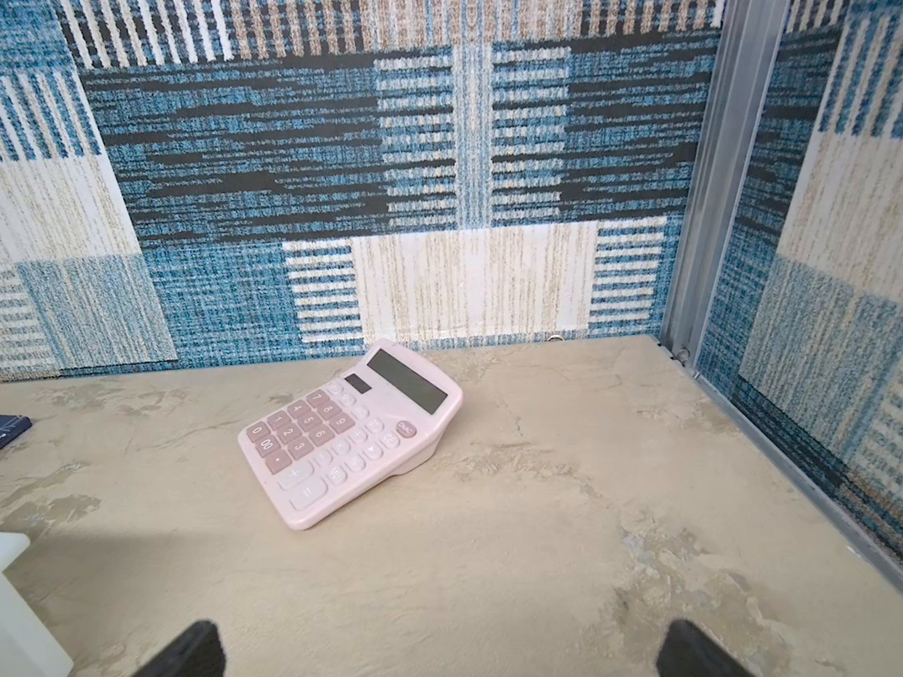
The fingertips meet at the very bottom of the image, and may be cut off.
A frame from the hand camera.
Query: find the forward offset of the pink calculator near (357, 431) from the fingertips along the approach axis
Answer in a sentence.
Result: The approach depth from the fingertips to the pink calculator near (357, 431) is about 8.4 inches.
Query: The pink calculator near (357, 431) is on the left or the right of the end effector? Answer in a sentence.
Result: To reach the pink calculator near (357, 431), the hand has to go left.
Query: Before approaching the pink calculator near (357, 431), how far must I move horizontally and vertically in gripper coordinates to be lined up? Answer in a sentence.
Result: Move the gripper 2.2 inches to the left and 3.1 inches down.
